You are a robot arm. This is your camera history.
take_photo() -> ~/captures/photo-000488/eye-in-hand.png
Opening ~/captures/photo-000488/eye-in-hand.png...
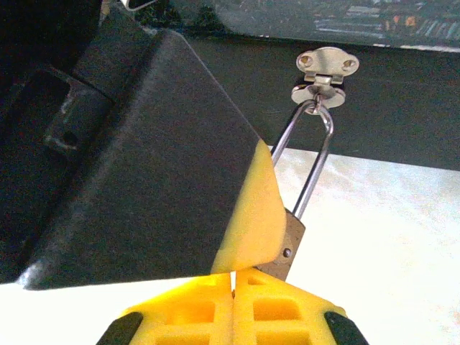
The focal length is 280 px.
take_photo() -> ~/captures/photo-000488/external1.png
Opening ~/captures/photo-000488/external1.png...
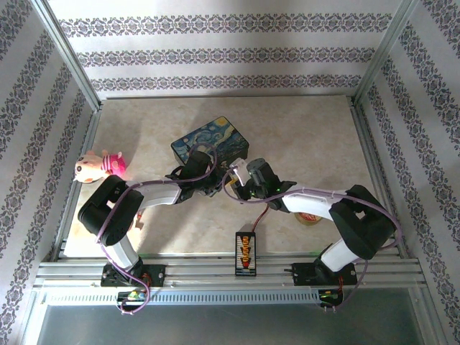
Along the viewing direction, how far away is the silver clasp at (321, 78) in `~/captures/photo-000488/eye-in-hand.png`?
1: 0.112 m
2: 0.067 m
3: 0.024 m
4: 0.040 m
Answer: 1
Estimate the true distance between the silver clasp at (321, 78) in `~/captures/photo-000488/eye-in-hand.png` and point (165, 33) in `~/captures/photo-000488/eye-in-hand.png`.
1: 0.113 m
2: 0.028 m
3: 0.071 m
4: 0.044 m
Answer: 3
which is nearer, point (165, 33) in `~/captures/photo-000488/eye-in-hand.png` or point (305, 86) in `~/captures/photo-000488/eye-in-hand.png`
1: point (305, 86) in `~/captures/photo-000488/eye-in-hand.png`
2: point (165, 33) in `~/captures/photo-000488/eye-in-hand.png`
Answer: 2
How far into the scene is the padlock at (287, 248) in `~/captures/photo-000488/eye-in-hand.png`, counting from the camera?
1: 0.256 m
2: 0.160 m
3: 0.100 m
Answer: 3
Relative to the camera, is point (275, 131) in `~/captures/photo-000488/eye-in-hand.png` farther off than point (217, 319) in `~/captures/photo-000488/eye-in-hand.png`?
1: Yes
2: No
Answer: 1
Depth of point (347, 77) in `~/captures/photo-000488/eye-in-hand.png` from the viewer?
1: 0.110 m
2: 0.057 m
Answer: 1
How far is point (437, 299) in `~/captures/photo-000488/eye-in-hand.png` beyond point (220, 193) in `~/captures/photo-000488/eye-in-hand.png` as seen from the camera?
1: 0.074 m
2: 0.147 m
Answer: 1
